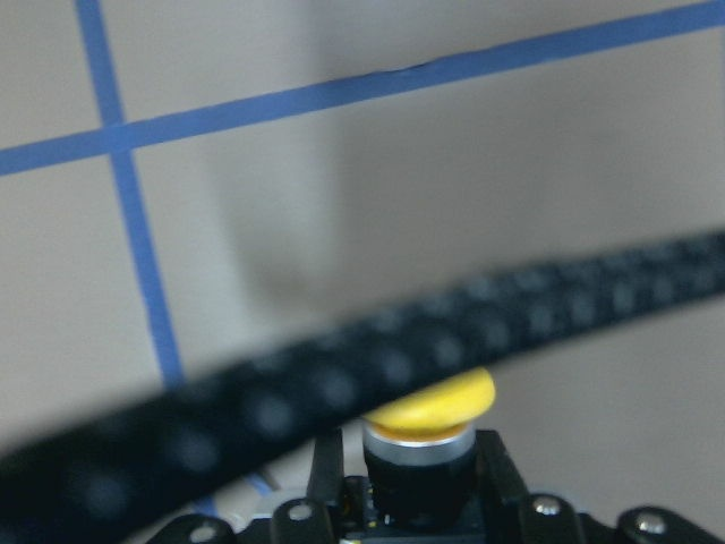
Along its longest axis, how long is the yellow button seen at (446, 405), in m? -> It's 0.031m long.
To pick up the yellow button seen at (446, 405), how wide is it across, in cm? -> About 1.2cm across.
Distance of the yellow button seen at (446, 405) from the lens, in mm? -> I'd estimate 137mm.
